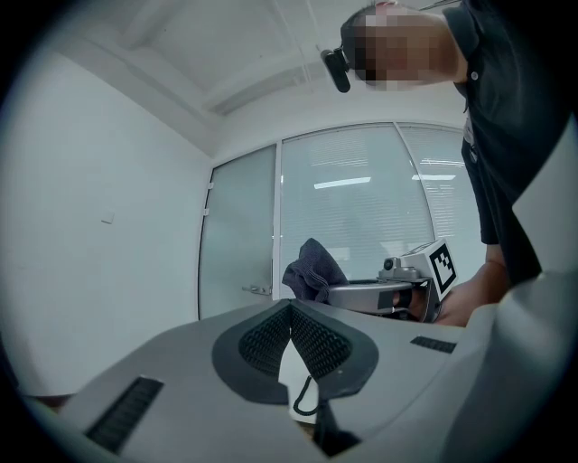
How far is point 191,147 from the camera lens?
4.076ft

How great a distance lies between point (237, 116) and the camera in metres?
1.606

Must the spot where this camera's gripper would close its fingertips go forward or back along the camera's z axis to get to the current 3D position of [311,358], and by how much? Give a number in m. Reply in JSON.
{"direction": "back", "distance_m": 0.039}

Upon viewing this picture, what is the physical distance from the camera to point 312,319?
2.98 inches

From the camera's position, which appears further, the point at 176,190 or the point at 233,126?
the point at 233,126

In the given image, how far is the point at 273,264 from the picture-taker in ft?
3.187

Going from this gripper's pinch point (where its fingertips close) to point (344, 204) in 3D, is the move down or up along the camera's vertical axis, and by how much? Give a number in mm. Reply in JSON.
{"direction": "up", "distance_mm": 248}

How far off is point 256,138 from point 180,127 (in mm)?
939

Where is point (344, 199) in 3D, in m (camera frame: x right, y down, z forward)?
(0.389, -0.234, 0.903)

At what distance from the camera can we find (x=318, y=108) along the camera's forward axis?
113.4 cm

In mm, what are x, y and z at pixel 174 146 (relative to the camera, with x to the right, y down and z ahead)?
(-1202, -903, 1038)

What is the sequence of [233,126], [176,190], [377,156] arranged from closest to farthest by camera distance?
1. [377,156]
2. [176,190]
3. [233,126]

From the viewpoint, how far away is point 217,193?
1389 millimetres

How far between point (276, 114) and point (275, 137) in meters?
0.448

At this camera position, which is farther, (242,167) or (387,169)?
(242,167)

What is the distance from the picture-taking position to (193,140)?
1.282 m

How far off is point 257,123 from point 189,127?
0.864m

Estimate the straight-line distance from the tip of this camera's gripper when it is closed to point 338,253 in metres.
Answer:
0.814

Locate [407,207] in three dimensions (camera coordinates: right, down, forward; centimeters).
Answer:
(79.1, -16.9, 73.3)

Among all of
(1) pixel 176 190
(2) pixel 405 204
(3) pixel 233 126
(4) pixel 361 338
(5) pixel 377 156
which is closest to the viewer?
(4) pixel 361 338

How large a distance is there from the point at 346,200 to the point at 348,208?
6.2 cm

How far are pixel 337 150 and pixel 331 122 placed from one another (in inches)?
14.44

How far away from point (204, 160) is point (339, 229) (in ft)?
5.698

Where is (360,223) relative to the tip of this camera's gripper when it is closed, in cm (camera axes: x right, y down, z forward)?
(46.4, -11.2, 72.6)

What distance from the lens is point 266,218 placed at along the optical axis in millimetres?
1082

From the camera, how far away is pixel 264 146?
1.251 metres

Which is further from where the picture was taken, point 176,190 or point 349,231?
point 176,190
